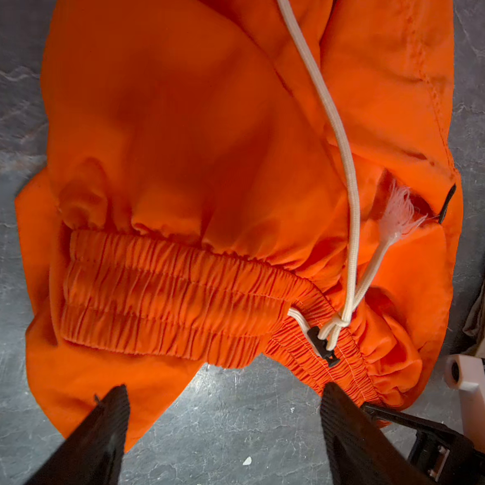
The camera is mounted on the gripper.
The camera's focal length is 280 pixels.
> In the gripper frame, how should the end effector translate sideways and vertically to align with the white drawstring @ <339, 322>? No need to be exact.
Move the gripper 9 centimeters to the right and 5 centimeters down.
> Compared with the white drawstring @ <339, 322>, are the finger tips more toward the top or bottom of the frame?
The finger tips are closer to the bottom edge than the white drawstring @ <339, 322>.
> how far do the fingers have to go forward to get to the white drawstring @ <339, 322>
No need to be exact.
Something like 10 centimeters.
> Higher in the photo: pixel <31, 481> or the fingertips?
The fingertips are higher in the photo.
